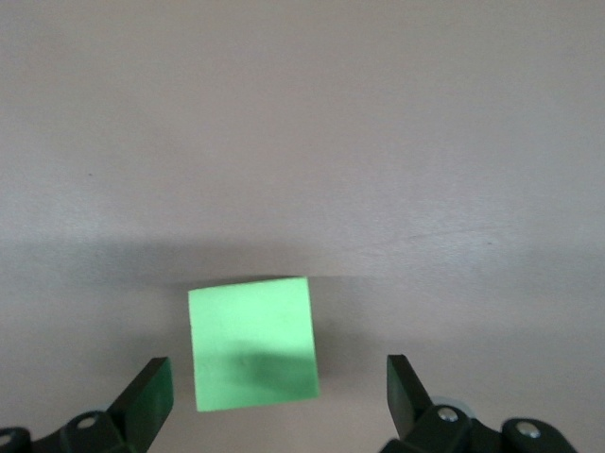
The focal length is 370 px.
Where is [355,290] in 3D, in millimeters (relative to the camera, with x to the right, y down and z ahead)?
(34, 41, 241)

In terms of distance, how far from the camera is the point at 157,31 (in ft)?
0.816

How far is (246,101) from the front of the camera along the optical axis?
0.811ft

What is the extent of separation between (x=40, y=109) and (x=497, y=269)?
32.6 centimetres

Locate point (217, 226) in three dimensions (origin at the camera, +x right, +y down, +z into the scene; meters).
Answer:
(-0.057, -0.001, 0.242)

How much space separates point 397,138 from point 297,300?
13.4 centimetres

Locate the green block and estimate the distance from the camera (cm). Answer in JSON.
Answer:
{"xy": [252, 343], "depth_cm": 18.3}

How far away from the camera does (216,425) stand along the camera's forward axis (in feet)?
0.768

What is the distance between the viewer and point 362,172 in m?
0.246

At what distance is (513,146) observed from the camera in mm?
249

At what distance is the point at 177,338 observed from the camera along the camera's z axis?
237 mm

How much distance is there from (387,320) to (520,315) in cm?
9.0

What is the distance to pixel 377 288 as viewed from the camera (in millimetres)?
241

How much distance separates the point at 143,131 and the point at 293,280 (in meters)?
0.149

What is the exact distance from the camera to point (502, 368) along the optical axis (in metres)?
0.239
